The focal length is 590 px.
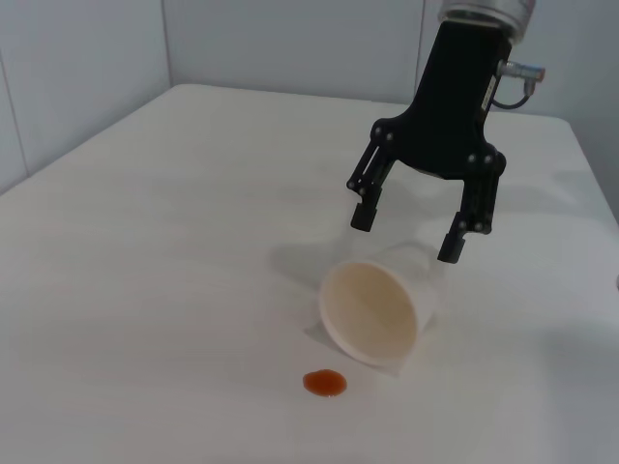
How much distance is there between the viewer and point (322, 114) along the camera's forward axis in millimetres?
841

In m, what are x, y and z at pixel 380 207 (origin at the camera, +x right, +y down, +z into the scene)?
(0.078, -0.028, 0.594)

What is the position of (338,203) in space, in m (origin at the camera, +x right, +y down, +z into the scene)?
(0.036, -0.032, 0.599)

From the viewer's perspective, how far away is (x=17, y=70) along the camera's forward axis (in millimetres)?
598

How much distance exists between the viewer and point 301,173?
66.2 centimetres

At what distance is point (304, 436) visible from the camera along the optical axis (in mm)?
336

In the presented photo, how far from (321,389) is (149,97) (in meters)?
0.645

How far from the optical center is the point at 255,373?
0.379 m

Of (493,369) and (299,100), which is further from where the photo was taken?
(299,100)

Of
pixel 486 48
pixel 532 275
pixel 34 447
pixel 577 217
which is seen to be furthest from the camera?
pixel 577 217

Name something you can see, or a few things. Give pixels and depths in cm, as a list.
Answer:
- cup (377, 309): 41.1 cm

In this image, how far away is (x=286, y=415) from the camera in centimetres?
35.0

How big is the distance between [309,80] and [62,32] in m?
0.371

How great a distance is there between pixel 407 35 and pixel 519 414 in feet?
2.054

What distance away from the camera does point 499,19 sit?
14.80 inches

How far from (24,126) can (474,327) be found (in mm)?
488

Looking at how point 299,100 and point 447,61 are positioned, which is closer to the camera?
point 447,61

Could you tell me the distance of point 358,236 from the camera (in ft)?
1.775
